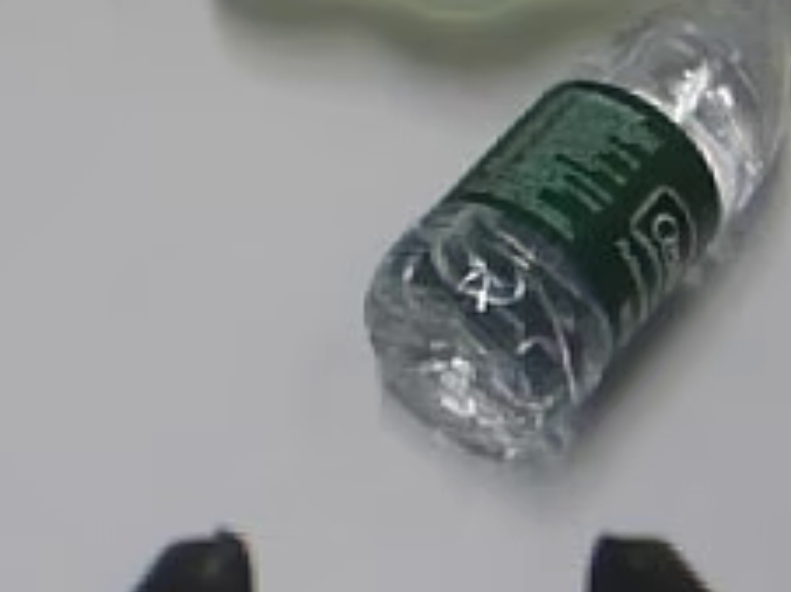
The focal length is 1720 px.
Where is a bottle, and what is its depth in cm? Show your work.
Position in the image: (603, 222)
Opposite edges: (513, 122), (701, 274)
Size in pixels = √((701 - 513)² + (274 - 122)²) = 242 px
Real size ≈ 6.3 cm
Depth = focal length × real size / size in pixels = 1720 × 6.3 / 242 = 44.8 cm
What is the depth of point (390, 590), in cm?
40.1
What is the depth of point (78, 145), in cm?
50.1
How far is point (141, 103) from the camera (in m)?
0.513
